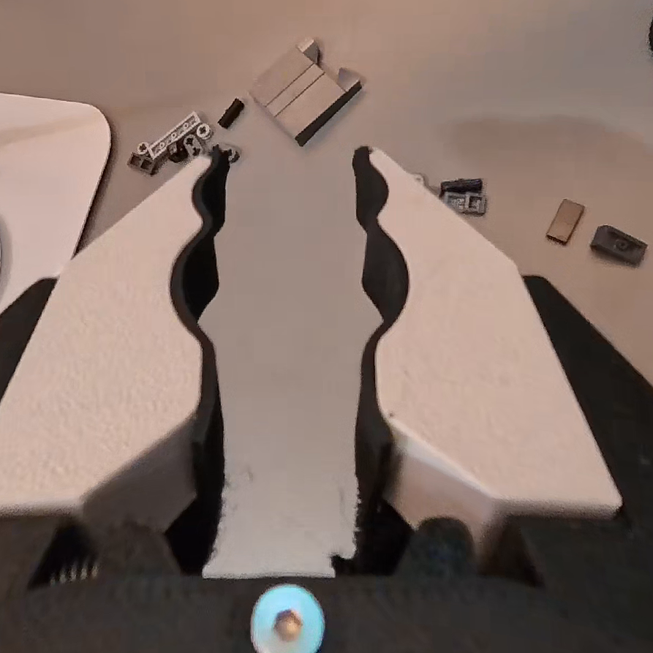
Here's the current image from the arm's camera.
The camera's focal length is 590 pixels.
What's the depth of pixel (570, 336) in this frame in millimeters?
The depth of pixel (570, 336) is 86 mm.
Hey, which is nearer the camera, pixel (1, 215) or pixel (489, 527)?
Between pixel (489, 527) and pixel (1, 215), the nearer to the camera turns out to be pixel (489, 527).
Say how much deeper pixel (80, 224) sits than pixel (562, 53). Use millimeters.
Along the optical axis, pixel (80, 224) is offset behind pixel (562, 53) by 67 mm.
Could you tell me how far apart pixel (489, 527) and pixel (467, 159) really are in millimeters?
The distance of pixel (489, 527) from pixel (467, 159) is about 201 mm.
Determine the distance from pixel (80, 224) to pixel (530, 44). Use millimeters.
The actual distance between pixel (80, 224) and pixel (530, 44) is close to 236 mm.
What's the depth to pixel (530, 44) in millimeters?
Pixel (530, 44) sits 238 mm from the camera.
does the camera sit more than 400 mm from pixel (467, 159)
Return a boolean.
false
